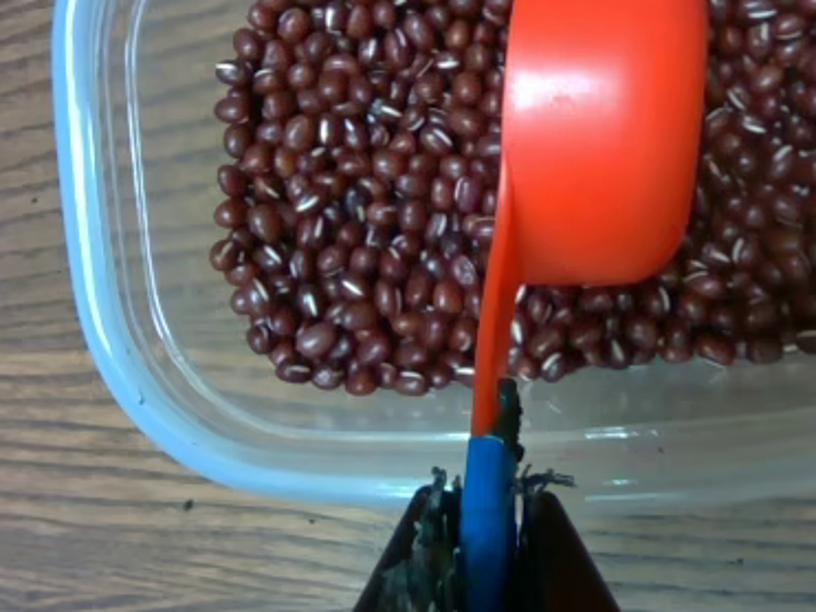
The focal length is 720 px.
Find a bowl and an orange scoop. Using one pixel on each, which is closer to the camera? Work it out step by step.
Bowl: pixel (674, 434), depth ~ 17.3 cm
Orange scoop: pixel (605, 56), depth ~ 10.6 cm
Compare the depths: 10.6 < 17.3
Closer to the camera: orange scoop
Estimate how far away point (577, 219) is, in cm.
11.1
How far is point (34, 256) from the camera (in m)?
0.212
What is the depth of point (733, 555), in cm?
17.1
